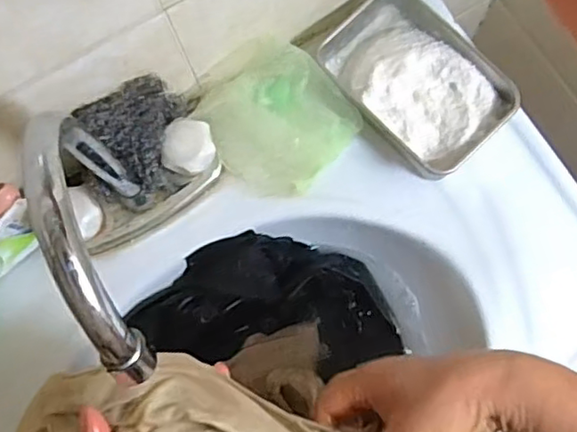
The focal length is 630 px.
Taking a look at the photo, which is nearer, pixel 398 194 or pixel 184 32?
pixel 184 32

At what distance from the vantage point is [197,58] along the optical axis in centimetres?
47.0

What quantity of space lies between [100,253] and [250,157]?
0.143m

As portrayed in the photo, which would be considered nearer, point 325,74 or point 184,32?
point 184,32

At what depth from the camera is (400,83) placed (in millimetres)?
515

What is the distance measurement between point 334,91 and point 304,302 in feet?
0.609

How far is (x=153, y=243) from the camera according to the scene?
50.7 centimetres

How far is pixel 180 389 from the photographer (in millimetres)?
364

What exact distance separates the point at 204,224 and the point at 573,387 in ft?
0.983

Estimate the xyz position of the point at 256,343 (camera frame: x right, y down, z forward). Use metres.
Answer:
(-0.027, 0.112, 0.556)

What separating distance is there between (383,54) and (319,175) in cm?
11.2

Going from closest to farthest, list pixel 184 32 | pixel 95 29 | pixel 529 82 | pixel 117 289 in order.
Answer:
pixel 95 29
pixel 184 32
pixel 117 289
pixel 529 82

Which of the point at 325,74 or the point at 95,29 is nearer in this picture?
the point at 95,29

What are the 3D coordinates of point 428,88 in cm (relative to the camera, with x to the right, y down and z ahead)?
(11.6, -10.5, 51.0)

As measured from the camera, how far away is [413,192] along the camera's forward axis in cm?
51.2

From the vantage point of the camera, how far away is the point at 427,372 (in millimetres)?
352

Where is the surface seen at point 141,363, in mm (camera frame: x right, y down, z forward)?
(-74, 75, 323)

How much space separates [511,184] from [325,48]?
19.2 cm

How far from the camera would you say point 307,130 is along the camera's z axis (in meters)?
0.504

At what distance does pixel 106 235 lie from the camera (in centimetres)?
49.4

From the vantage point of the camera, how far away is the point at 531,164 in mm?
510

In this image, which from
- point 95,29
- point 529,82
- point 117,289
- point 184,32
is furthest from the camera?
point 529,82

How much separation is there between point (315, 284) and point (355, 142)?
13.0 cm
